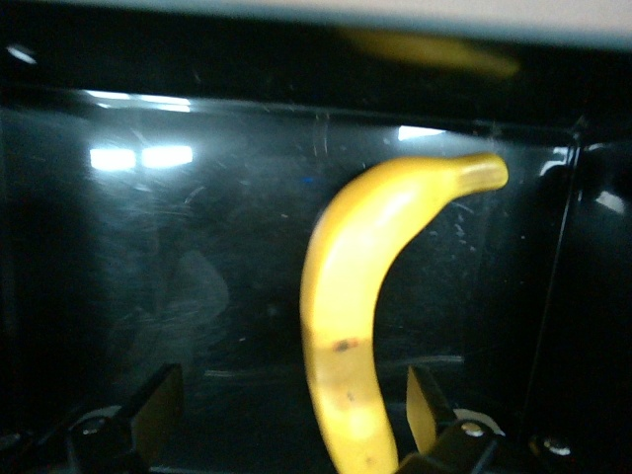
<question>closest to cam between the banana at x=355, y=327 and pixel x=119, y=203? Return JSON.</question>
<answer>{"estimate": "banana at x=355, y=327"}</answer>
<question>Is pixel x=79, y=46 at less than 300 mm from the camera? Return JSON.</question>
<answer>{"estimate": true}</answer>
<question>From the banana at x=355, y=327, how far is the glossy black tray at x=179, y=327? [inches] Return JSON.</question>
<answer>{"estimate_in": 4.1}</answer>
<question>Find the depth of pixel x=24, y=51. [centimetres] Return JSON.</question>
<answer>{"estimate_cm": 13.8}</answer>
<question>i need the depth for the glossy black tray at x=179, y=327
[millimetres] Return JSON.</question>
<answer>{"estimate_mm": 215}</answer>
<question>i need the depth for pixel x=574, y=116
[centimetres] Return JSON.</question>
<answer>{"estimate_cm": 17.8}</answer>
